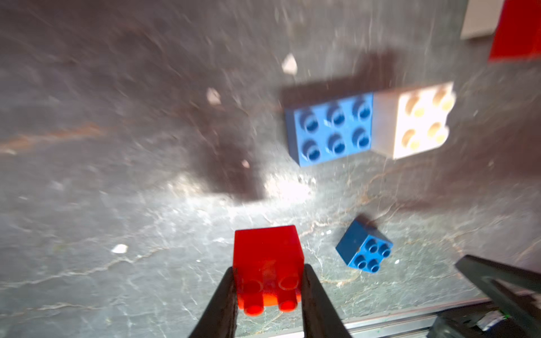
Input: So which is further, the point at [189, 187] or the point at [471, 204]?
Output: The point at [471, 204].
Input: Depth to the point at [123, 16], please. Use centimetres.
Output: 9.0 centimetres.
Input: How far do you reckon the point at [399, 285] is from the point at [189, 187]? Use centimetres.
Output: 25.4 centimetres.
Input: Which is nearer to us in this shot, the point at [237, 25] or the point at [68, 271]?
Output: The point at [237, 25].
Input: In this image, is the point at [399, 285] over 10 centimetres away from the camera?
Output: Yes.
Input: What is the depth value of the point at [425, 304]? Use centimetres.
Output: 25.1 centimetres.
